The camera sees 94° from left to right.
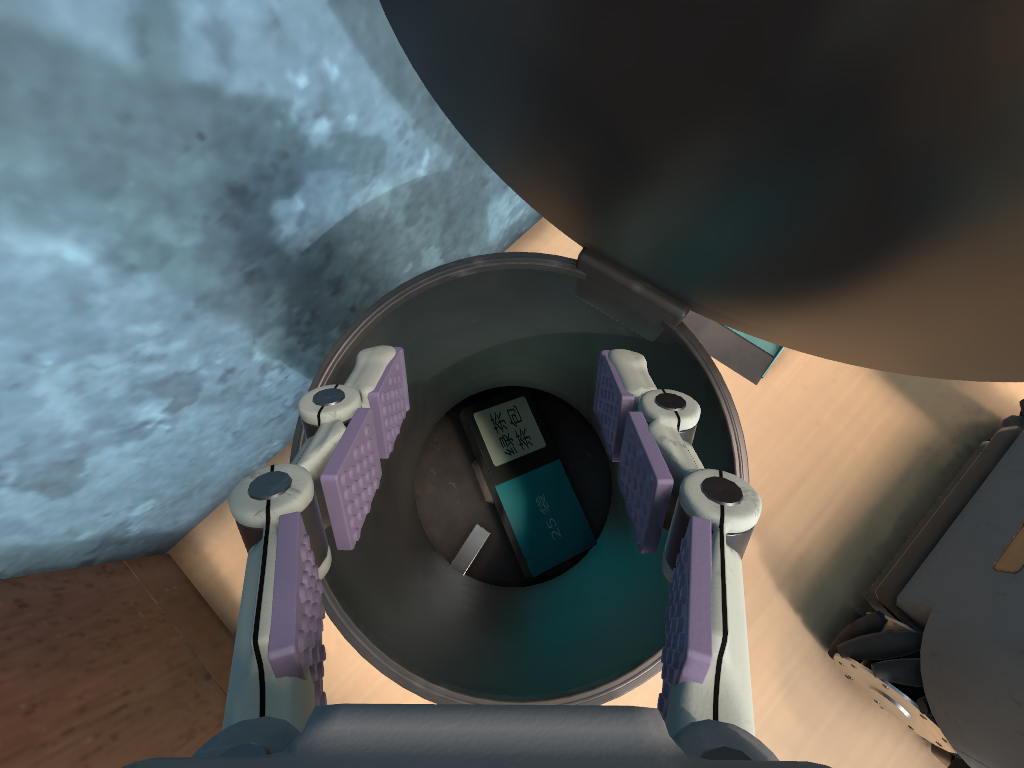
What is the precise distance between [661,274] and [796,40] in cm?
15.4

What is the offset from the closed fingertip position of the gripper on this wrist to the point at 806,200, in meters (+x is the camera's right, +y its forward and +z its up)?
(0.085, -0.007, 0.057)

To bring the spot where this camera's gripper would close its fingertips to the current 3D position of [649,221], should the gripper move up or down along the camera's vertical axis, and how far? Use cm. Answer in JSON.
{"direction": "up", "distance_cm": 7.4}

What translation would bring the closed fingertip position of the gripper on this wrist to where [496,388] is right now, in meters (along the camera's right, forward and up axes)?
(-0.016, 0.455, 0.001)

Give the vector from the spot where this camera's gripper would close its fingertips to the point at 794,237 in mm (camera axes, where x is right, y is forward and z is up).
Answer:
(92, 11, 53)

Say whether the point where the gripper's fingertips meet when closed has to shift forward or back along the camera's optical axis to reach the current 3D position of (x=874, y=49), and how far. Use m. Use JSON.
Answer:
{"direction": "back", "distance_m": 0.054}

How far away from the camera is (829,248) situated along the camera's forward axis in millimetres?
146

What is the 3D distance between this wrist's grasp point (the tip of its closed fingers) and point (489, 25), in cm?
11.3

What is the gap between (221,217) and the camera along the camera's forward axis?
29.4 cm

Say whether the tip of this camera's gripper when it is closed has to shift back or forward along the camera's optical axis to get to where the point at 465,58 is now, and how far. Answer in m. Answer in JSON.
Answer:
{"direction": "forward", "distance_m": 0.027}

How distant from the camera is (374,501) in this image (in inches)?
15.30

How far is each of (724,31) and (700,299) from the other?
15.7 centimetres

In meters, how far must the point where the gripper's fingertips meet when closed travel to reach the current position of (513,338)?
0.28

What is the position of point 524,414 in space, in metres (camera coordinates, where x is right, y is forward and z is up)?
(0.015, 0.560, -0.036)

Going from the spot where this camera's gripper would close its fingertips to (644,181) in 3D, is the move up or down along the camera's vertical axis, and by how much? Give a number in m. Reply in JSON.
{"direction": "up", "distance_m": 0.079}

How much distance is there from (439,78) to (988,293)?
194 mm

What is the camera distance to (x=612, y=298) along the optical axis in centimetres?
29.1

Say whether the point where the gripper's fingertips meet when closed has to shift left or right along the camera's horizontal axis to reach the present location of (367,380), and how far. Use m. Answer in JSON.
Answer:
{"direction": "left", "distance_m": 0.035}

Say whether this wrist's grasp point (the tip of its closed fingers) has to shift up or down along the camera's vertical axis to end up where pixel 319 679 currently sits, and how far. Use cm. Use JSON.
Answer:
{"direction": "down", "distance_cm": 4.1}

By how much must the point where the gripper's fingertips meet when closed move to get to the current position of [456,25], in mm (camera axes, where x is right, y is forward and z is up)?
(-14, 13, 121)
